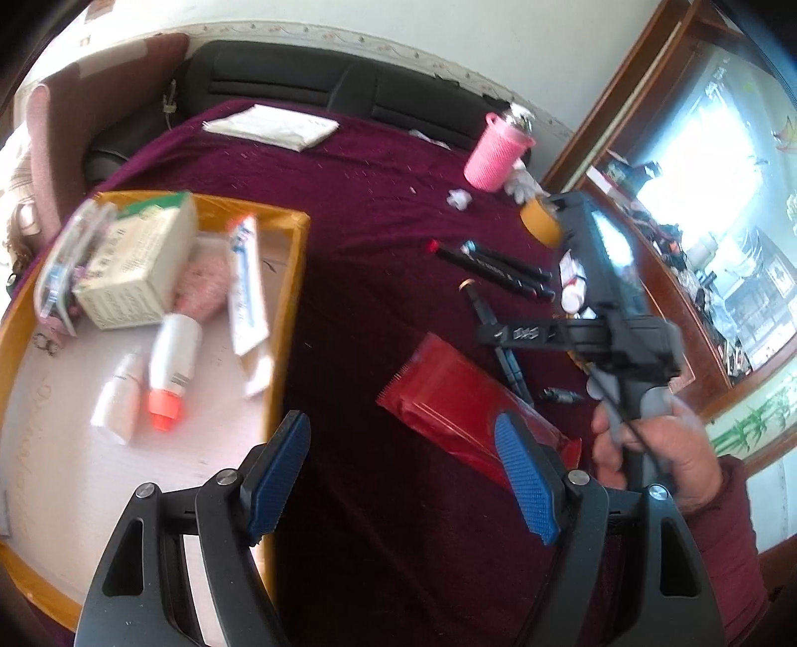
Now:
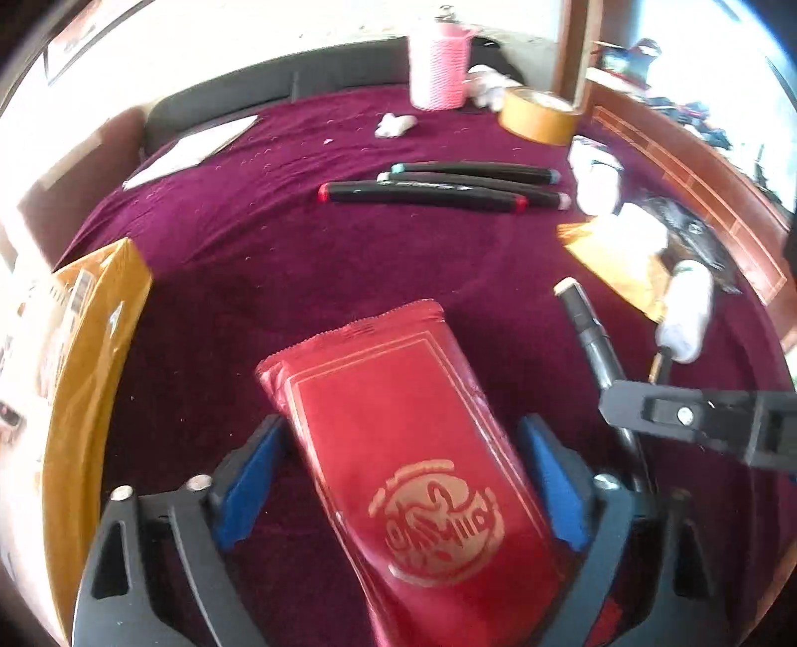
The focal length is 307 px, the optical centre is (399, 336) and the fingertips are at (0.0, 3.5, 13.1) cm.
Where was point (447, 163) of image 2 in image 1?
[495, 250]
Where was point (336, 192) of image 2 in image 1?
[441, 251]
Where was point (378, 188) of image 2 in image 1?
[466, 260]
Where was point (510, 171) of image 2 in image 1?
[529, 270]
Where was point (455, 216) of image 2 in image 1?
[501, 293]
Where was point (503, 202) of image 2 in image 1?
[526, 292]
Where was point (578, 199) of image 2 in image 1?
[561, 299]
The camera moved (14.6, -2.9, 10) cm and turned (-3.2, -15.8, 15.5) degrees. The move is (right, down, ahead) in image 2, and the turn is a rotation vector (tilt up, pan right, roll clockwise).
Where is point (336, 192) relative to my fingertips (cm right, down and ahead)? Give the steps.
Same point in image 1: (441, 251)
Lens distortion: small
Corrected for the turn = (441, 251) rotated by (3.2, 15.8, -15.5) degrees = (504, 205)
Shift in x = 504 - 336 = 168 px
Pixels from centre = 504 - 399 = 105 px
Depth = (focal length · move right - pixels from centre · move ahead) / shift = (307 · 14.6 - 105 · 10) / 168 = (4482.2 - 1050) / 168 = 3432.2 / 168 = 20.4 cm
Right of the camera ≈ -4.6 cm
Down from the camera ≈ -10.6 cm
Offset = (right, down, depth) - fingertips = (-4.6, -10.6, 20.4) - (0.0, 3.5, 13.1) = (-4.6, -14.1, 7.3) cm
If I closed now, would that point be between the fingertips? no
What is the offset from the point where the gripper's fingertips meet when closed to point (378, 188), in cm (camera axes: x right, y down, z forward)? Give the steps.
Same point in image 1: (466, 260)
Lens distortion: small
Corrected for the turn = (466, 260) rotated by (3.2, 15.8, -15.5) degrees = (535, 204)
Shift in x = 535 - 378 = 157 px
Pixels from centre = 535 - 399 = 136 px
Depth = (focal length · move right - pixels from centre · move ahead) / shift = (307 · 14.6 - 136 · 10) / 157 = (4482.2 - 1360) / 157 = 3122.2 / 157 = 19.9 cm
Right of the camera ≈ -1.5 cm
Down from the camera ≈ -10.5 cm
Offset = (right, down, depth) - fingertips = (-1.5, -10.5, 19.9) - (0.0, 3.5, 13.1) = (-1.5, -14.0, 6.8) cm
If I closed now, would that point be between the fingertips? no
